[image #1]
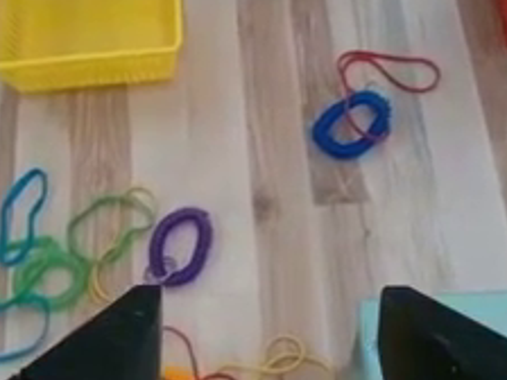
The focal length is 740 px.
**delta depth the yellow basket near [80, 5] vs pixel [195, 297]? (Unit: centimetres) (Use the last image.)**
9 centimeters

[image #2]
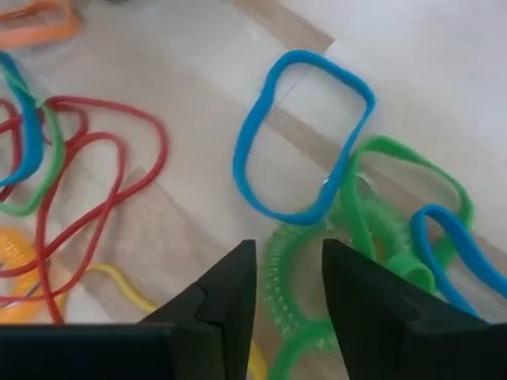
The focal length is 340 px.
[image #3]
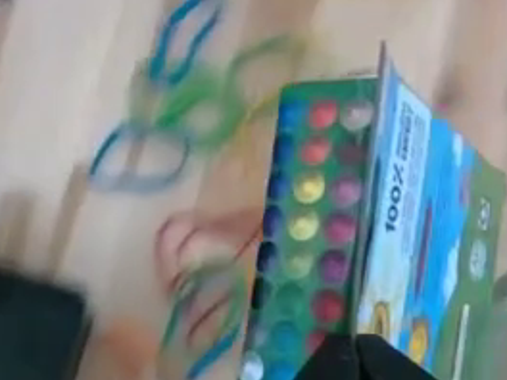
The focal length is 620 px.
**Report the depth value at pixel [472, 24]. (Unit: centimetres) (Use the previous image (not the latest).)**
13 centimeters

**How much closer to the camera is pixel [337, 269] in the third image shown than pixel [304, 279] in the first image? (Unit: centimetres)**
39 centimeters

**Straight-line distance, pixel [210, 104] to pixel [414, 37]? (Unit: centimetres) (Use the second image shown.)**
8 centimeters

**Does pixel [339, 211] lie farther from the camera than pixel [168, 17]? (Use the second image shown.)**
no

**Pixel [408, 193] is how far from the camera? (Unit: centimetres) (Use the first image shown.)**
53 centimeters

